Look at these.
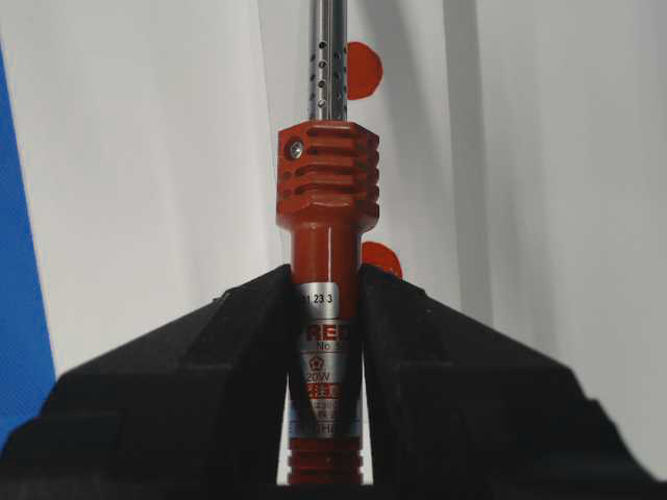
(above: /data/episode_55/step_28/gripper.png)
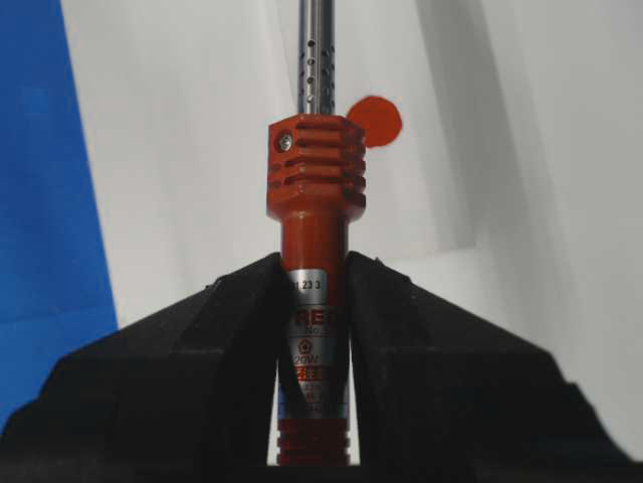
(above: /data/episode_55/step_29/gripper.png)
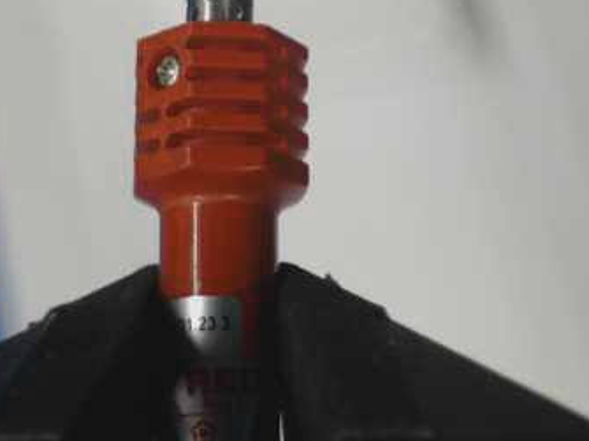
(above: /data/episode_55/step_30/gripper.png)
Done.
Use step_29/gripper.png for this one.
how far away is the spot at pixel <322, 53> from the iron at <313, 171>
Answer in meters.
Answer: 0.031 m
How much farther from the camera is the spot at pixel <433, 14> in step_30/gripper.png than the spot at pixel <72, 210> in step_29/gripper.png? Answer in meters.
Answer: 0.057 m
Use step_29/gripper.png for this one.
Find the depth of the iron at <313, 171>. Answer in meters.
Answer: 0.148 m
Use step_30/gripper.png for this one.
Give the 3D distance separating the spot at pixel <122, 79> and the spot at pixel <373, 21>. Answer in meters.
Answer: 0.073 m
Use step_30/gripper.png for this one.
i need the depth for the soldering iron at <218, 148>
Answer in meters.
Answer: 0.147 m
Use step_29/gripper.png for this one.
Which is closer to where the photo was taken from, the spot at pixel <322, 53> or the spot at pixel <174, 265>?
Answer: the spot at pixel <322, 53>
